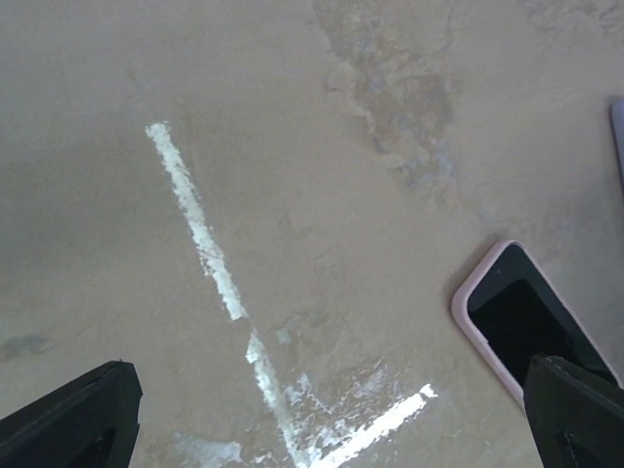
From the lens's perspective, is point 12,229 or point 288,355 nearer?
point 12,229

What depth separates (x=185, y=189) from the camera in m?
0.226

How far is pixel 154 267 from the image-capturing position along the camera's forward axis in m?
0.215

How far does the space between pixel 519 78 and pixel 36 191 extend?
33.7 cm

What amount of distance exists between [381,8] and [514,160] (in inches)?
5.81

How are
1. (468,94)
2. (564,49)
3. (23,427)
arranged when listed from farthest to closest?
(564,49) > (468,94) > (23,427)

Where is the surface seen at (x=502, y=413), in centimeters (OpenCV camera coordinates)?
(12.6, 11.9, 27.5)

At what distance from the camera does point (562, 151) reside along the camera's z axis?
33.5cm

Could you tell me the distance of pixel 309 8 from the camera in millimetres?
271

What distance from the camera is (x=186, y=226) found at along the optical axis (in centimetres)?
22.3

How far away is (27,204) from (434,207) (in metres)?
0.229

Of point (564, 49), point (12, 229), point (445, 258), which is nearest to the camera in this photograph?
point (12, 229)

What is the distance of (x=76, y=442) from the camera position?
75 mm

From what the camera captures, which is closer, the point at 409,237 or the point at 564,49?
the point at 409,237

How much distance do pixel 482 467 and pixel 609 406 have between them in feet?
0.785

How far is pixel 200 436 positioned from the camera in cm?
21.0

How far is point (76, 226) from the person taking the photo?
0.205 meters

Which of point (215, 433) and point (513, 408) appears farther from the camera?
point (513, 408)

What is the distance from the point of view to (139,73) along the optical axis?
22.7 centimetres

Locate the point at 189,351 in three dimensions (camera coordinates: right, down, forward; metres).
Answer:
(-0.061, 0.059, 0.214)

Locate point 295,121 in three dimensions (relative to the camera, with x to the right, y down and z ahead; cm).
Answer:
(-1.0, -6.7, 25.5)

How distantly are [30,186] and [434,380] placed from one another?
0.244 m

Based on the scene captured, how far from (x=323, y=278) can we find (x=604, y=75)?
13.07 inches
